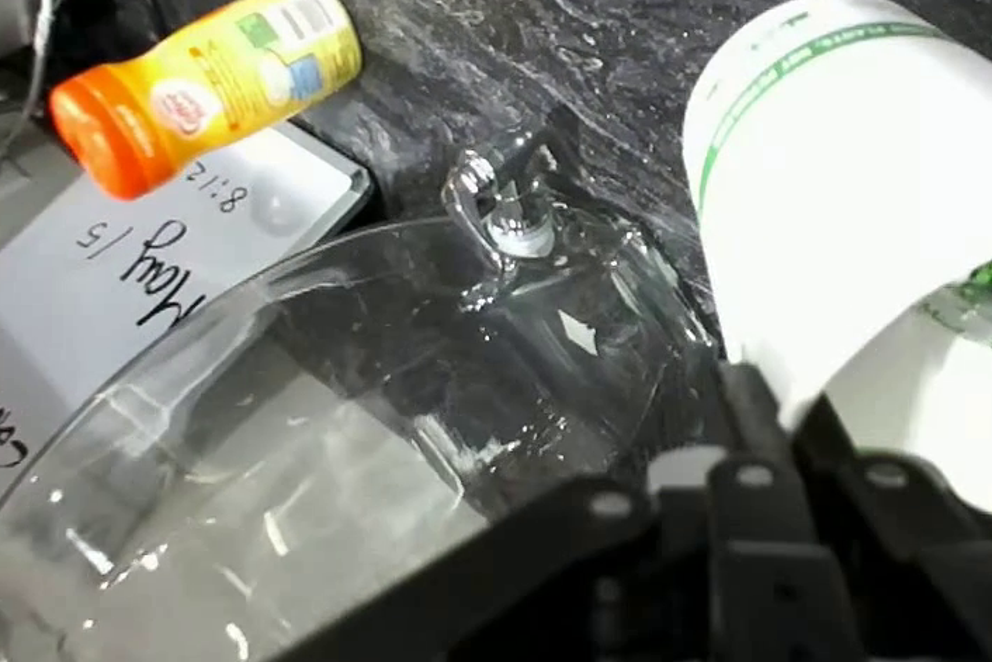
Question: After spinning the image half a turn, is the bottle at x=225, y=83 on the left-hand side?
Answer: no

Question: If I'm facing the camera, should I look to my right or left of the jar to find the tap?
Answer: left

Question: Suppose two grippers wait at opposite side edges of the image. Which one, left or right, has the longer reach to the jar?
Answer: right

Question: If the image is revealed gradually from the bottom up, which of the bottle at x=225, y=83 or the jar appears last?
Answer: the bottle

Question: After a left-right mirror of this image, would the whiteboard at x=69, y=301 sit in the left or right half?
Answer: right

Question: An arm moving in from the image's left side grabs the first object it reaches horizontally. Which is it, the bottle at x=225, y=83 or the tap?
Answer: the bottle

